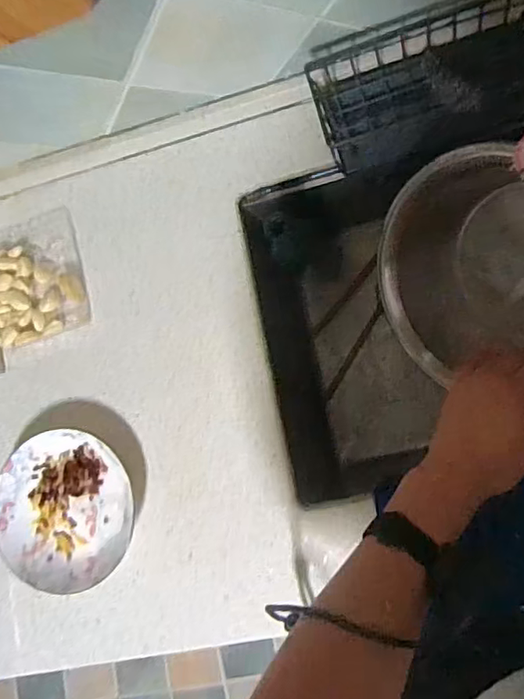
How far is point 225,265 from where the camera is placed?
0.659 m

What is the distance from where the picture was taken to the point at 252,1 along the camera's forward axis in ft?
1.610

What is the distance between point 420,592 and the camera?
0.428 metres

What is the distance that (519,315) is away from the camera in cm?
56.2

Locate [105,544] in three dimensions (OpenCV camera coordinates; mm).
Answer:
(-173, 218, 696)

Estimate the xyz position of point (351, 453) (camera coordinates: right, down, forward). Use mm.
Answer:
(129, 145, 801)

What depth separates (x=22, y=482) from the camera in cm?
71.6

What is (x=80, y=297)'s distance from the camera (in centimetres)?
71.5

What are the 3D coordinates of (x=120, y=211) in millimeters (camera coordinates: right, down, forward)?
(-171, -172, 701)

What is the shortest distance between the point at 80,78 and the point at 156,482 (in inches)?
17.51

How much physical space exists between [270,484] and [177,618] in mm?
183

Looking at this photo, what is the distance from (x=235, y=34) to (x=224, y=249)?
23.2 cm

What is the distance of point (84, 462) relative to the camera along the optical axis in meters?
0.703

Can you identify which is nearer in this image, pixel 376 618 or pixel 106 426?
pixel 376 618

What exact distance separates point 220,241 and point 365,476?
0.391 meters

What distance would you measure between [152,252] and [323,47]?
12.11 inches

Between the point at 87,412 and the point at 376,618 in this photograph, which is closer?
the point at 376,618

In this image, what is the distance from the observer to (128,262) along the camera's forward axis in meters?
0.696

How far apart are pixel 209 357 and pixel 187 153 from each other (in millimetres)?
249

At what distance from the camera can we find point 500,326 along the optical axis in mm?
575

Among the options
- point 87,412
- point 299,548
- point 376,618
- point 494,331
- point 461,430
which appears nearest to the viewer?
point 376,618

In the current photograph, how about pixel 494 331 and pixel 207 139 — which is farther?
pixel 207 139

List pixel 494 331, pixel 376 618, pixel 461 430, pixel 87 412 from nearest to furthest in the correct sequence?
pixel 376 618, pixel 461 430, pixel 494 331, pixel 87 412
